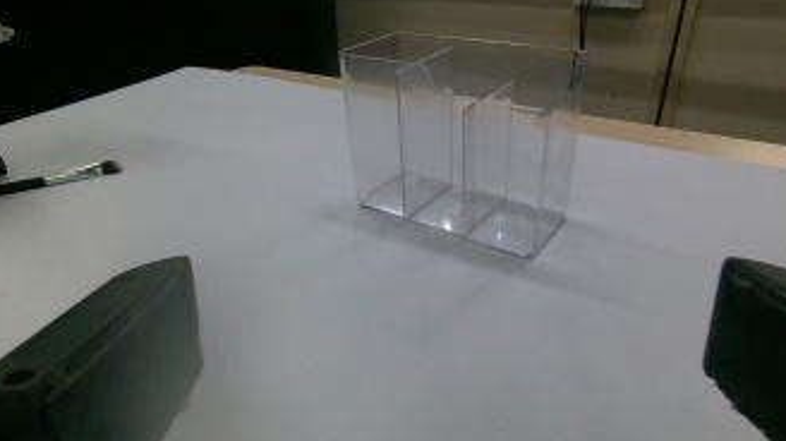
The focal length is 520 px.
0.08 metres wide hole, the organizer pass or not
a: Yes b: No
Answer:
b
